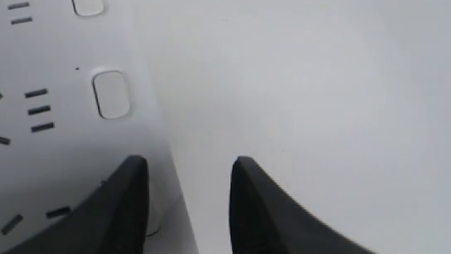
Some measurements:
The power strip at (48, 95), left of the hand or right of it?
Left.
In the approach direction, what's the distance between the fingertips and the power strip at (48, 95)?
2.7 centimeters.
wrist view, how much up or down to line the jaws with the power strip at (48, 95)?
2.6 centimeters up.
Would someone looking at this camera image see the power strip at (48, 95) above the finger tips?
Yes.
